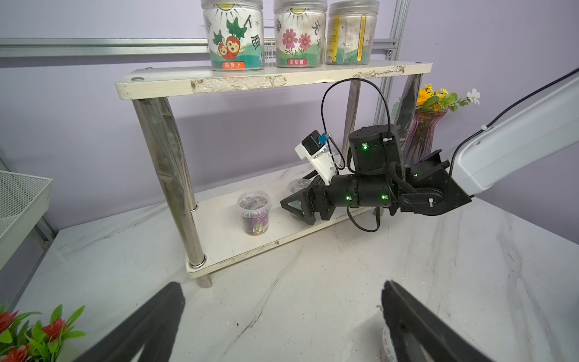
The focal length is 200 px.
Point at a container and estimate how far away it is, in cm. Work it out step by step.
Position in the image: (234, 21)
Opposite edges: (207, 35), (263, 33)
Apparent size = sqrt((263 - 207)^2 + (35 - 33)^2) = 56 px
Physical size ≈ 7.6 cm
Depth = focal length * physical size / apparent size = 200 * 7.6 / 56 = 27.1 cm
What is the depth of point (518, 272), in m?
0.410
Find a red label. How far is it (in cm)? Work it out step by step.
Position in the image: (228, 64)
Opposite edges: (222, 65), (245, 65)
Apparent size = 245 - 222 = 23 px
Physical size ≈ 3.2 cm
Depth = focal length * physical size / apparent size = 200 * 3.2 / 23 = 27.8 cm
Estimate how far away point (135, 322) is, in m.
0.069
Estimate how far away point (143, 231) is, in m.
0.524
